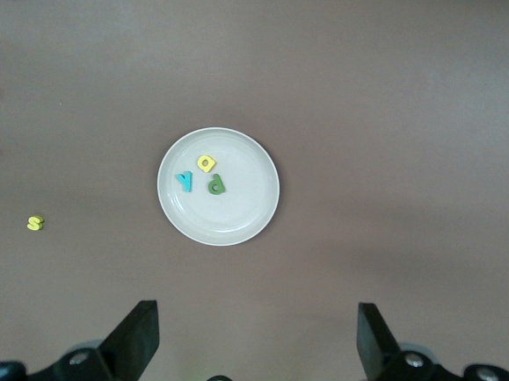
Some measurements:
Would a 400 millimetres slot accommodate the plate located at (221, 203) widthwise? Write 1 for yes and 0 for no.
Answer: 1
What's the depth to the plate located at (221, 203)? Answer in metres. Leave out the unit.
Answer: 0.580
